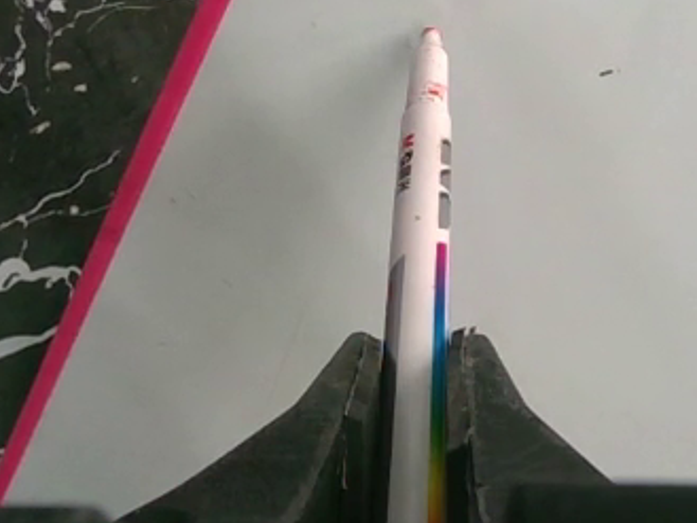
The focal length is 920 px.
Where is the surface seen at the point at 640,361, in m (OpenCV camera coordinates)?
(0.086, 0.029, 0.261)

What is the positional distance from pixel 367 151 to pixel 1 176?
0.213 m

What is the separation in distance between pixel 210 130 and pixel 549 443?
154mm

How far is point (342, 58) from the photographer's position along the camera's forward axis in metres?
0.215

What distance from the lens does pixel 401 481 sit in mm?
122

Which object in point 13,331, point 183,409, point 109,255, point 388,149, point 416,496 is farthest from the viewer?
point 13,331

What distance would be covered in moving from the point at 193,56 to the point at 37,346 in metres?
0.200

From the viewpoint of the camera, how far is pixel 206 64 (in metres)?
0.220

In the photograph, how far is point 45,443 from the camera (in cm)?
30.1

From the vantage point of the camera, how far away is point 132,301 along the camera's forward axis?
0.266 m

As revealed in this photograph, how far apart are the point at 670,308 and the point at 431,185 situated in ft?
0.389

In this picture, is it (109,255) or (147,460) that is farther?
(147,460)

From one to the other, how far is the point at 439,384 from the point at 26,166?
300mm

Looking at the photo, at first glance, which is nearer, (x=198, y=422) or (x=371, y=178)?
(x=371, y=178)

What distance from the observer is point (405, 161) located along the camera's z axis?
0.547 ft

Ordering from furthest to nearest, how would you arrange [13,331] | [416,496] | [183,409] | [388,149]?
1. [13,331]
2. [183,409]
3. [388,149]
4. [416,496]

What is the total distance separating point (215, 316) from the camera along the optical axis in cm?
26.7

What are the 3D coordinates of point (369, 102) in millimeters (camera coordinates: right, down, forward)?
(6, -38, 222)

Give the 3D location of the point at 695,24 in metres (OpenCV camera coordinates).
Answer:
(0.078, -0.054, 0.198)

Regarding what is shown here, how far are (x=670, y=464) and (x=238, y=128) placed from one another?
6.71 inches

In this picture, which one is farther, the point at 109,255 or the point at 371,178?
the point at 109,255

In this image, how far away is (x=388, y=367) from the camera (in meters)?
0.137

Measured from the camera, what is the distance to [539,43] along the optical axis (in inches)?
8.10
